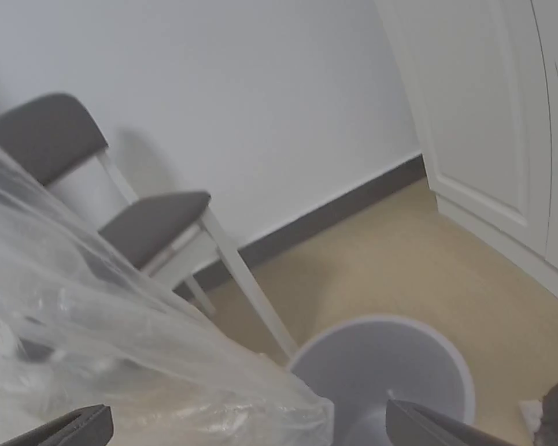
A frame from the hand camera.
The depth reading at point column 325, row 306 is 755 millimeters.
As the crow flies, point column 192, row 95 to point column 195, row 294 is 588 millimeters.
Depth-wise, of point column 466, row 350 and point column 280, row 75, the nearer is point column 466, row 350.
